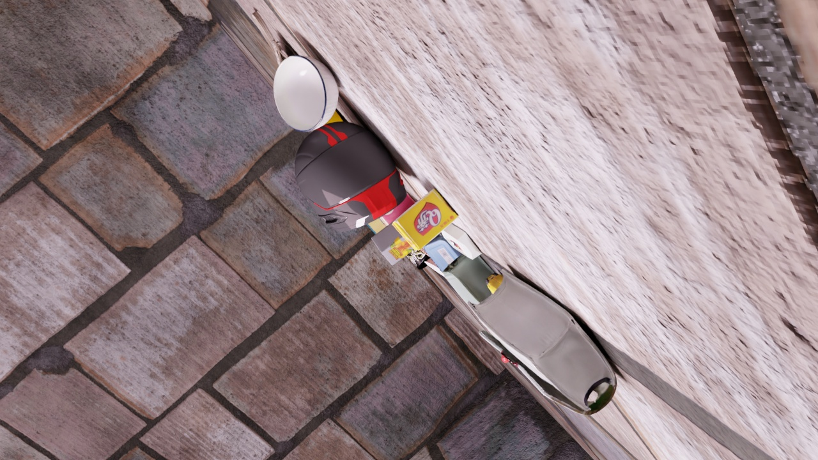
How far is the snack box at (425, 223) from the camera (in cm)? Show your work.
Endpoints: (402, 237), (446, 200)
True size ≈ 9.2 cm
Apparent size = √((446 − 402)² + (237 − 200)²) = 57 px
Focal length ≈ 590 px
Distance from the camera = focal length × true size / apparent size = 590 × 9.2 / 57 = 95.2 cm
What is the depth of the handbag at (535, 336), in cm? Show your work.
Endpoints: (491, 294), (606, 405)
True size ≈ 22.0 cm
Apparent size = √((606 − 491)² + (405 − 294)²) = 160 px
Distance from the camera = focal length × true size / apparent size = 590 × 22.0 / 160 = 81.1 cm
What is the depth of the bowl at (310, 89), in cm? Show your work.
Endpoints: (304, 56), (304, 131)
True size ≈ 12.1 cm
Apparent size = 131 − 56 = 75 px
Distance from the camera = focal length × true size / apparent size = 590 × 12.1 / 75 = 95.2 cm
